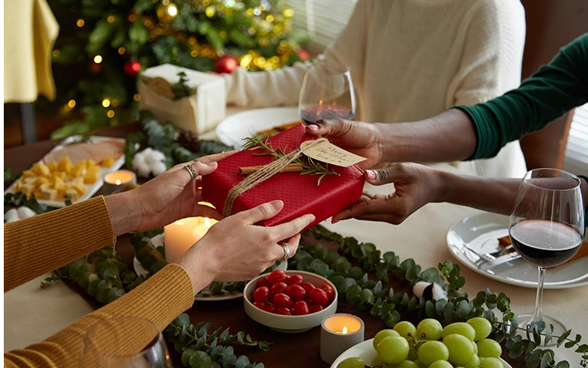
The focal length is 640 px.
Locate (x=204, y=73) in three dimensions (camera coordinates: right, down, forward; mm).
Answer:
(-303, -374, 2165)

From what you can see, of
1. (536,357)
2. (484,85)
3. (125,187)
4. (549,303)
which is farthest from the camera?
(484,85)

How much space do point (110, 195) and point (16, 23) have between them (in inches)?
97.4

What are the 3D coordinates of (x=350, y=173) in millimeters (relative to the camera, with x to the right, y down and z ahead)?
(104, -19, 1157)

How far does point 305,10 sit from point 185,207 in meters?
3.15

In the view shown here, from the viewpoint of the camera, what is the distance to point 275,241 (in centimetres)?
104

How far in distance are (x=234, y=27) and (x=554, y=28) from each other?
168cm

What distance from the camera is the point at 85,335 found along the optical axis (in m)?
0.66

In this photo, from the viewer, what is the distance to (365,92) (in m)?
2.53

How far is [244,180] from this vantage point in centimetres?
112

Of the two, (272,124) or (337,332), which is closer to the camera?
(337,332)

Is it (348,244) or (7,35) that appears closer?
(348,244)

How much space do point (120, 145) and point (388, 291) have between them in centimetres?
103

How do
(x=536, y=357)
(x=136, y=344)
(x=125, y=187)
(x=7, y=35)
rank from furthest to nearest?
(x=7, y=35)
(x=125, y=187)
(x=536, y=357)
(x=136, y=344)

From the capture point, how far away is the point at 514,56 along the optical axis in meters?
2.04

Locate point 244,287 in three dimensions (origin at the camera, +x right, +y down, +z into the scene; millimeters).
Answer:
(-96, 199, 1227)

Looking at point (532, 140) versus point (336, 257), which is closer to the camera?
point (336, 257)

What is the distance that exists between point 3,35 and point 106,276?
2407 mm

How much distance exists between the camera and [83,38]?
3566mm

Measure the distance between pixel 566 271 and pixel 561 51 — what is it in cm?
77

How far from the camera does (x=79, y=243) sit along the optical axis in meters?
1.16

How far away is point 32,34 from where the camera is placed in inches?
137

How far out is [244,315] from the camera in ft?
3.86
